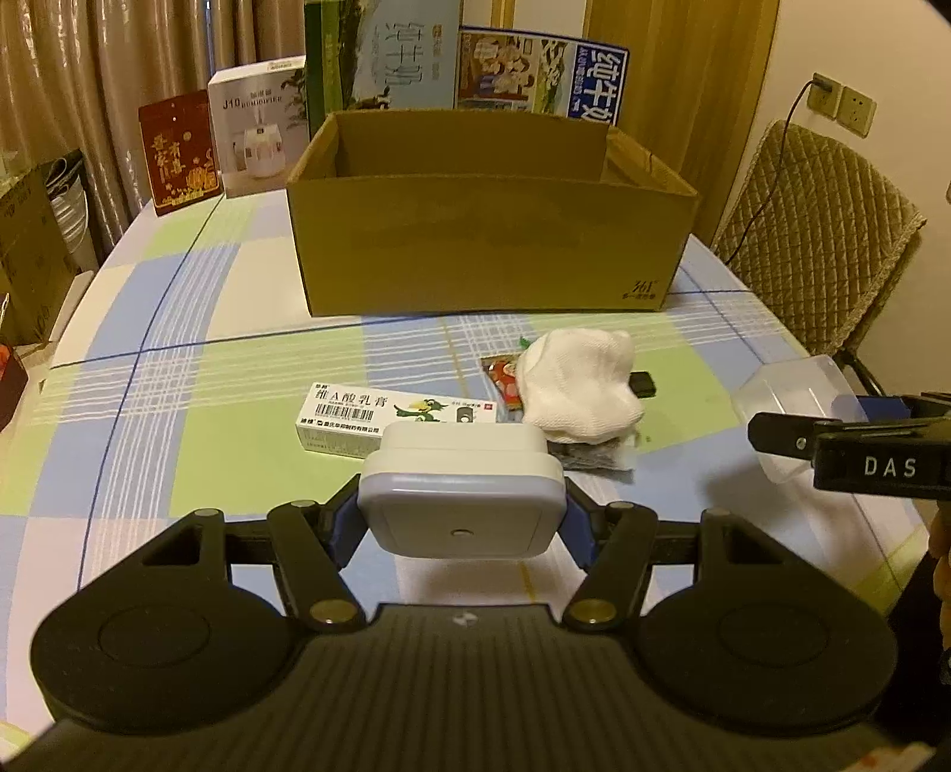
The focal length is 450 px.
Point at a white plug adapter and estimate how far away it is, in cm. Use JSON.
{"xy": [460, 504], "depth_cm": 11.6}
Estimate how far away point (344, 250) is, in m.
0.326
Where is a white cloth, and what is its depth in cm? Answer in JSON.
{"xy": [576, 379], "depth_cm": 26.8}
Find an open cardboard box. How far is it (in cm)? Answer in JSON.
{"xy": [488, 256], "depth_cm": 34.6}
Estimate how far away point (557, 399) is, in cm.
26.0
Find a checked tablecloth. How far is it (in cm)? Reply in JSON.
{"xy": [208, 440], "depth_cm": 27.8}
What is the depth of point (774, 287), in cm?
78.2
